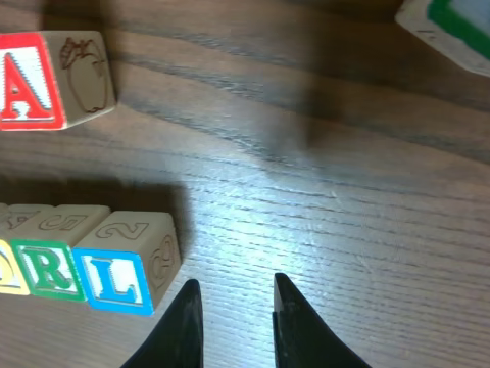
If a perception system reported the block seen at (41, 70)'s side relative to the gripper in the camera view with left and right swapped by a bug, which side would it report, right or left? Return JSON.
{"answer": "right"}

To get the cube seen at (52, 233) out of the picture by the shortest sideways route, do I slide it right or left? Return JSON.
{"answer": "left"}

